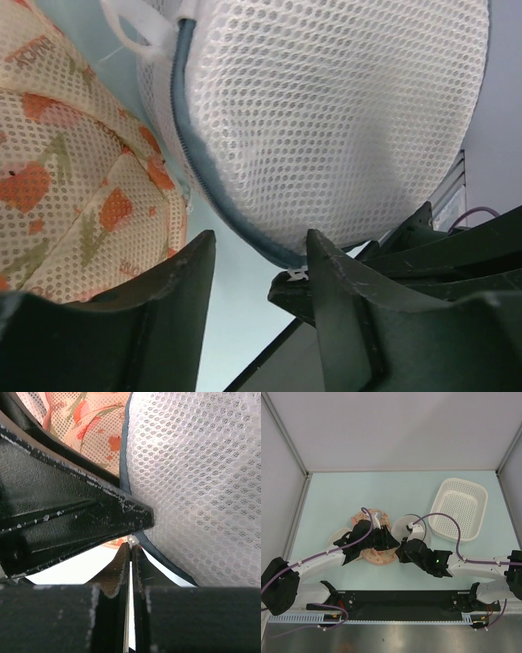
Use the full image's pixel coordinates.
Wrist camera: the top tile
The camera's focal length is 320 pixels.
point x=216, y=161 z-depth (cm) = 12.1
camera proximity point x=331, y=323 vs point x=69, y=138 = point x=331, y=323
viewer distance to point x=4, y=280 (cm) = 12.0
point x=187, y=77 vs point x=159, y=223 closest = point x=187, y=77
